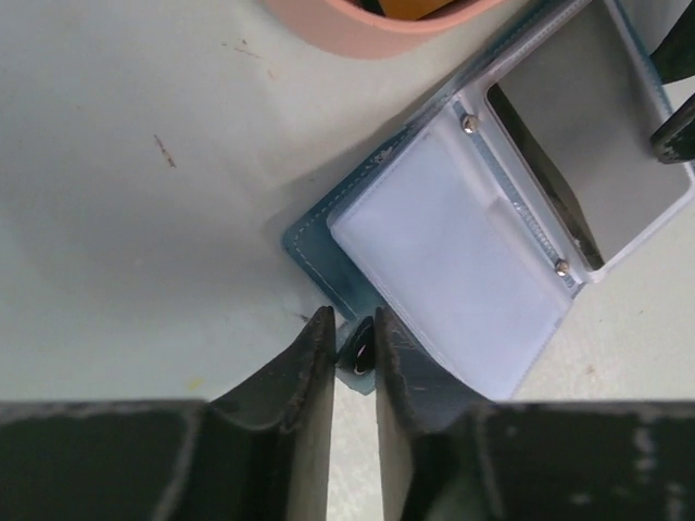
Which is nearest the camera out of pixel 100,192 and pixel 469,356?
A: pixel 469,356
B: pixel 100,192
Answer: B
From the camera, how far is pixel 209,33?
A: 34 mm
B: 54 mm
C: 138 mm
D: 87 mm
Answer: C
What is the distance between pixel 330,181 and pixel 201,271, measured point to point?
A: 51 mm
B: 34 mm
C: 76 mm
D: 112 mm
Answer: A
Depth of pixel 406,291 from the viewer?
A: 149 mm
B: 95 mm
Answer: A
